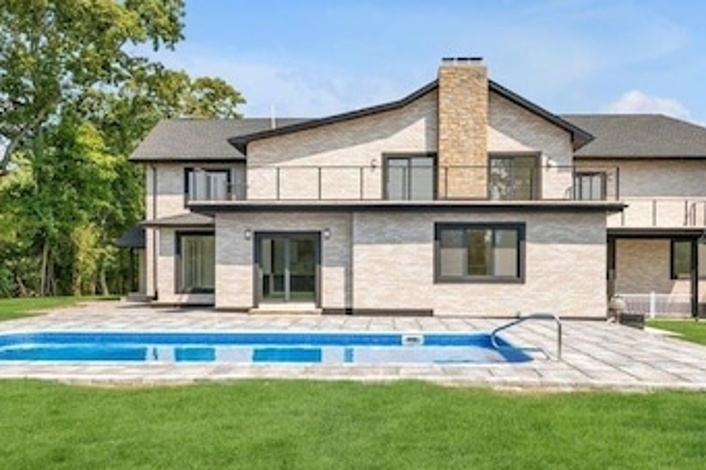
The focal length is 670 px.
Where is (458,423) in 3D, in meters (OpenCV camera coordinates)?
(0.94, 1.68, 5.84)

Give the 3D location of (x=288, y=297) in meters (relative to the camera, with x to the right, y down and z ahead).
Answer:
(-1.78, 1.75, 18.57)

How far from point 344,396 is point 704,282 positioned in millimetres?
18263

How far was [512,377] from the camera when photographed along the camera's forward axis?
309 inches

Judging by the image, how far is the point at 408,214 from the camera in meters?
17.7

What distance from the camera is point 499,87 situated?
18.7 meters

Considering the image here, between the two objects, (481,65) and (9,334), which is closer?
(9,334)

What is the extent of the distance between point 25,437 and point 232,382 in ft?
8.00

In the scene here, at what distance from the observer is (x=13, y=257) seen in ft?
101

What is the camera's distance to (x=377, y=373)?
817 cm

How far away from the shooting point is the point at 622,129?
23.0 meters

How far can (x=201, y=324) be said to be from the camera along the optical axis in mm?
15276

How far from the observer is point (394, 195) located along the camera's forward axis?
18.9 meters

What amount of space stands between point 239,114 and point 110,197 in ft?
39.0

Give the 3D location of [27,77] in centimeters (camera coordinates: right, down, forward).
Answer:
(-1245, -600, 2627)

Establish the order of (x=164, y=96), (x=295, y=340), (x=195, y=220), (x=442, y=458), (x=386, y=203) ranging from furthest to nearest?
(x=164, y=96) → (x=195, y=220) → (x=386, y=203) → (x=295, y=340) → (x=442, y=458)

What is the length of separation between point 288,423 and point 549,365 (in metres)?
4.48

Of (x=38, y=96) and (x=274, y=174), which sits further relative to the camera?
(x=38, y=96)

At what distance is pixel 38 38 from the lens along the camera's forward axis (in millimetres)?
25146

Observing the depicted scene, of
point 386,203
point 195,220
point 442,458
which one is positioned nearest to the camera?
point 442,458

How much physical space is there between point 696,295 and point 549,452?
17.0 metres

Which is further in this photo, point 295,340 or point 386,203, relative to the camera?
point 386,203

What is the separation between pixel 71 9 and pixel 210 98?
16437mm
